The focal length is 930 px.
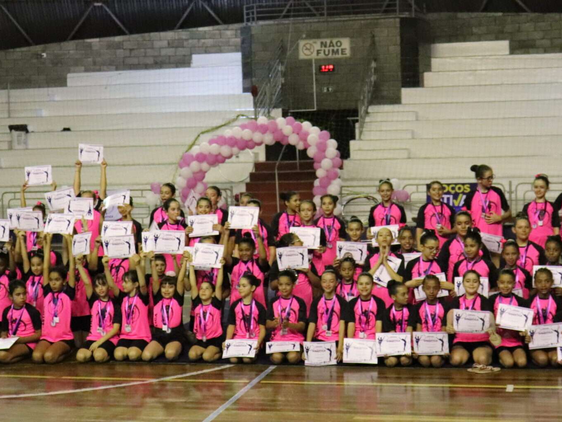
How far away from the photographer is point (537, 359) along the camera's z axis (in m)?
7.96

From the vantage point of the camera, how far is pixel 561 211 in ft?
33.5

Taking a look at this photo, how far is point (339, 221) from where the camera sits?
9856mm

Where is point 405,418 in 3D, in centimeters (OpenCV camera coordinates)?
(88, 146, 654)

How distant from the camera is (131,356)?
8664mm

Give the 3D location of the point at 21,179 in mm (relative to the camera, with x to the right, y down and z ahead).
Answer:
(-5285, -634, 19328)

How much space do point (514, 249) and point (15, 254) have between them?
4.97 m

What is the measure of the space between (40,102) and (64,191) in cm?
1245

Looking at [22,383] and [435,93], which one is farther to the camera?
[435,93]

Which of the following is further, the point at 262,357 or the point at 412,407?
the point at 262,357

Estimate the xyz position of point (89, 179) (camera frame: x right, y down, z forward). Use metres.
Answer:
(-3.91, -0.65, 19.29)

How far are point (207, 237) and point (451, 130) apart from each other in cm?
1011

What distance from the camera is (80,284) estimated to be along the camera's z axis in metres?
9.28

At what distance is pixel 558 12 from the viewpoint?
20.6 meters

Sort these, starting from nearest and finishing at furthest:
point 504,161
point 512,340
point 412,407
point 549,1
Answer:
point 412,407, point 512,340, point 504,161, point 549,1

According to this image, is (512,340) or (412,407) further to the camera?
(512,340)

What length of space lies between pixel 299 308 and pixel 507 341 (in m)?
1.90

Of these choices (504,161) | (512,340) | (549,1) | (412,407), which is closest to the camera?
(412,407)

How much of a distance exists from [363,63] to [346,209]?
4.07m

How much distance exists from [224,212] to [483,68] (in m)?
10.8

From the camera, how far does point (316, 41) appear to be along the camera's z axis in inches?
770

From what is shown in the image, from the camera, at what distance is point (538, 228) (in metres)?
9.20

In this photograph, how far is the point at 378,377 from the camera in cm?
782
